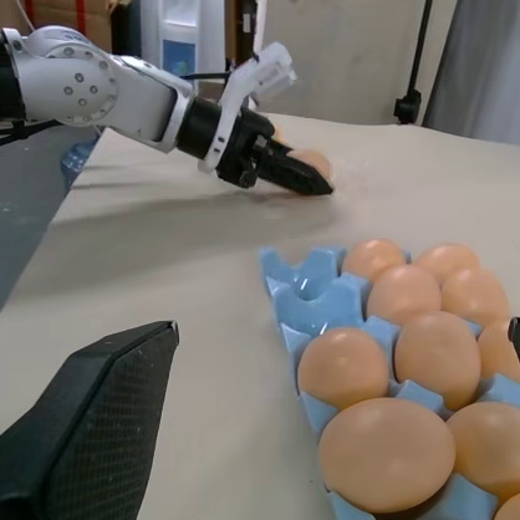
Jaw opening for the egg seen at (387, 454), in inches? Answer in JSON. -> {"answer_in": 2.1}
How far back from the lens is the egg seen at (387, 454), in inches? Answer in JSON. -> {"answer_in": 7.1}
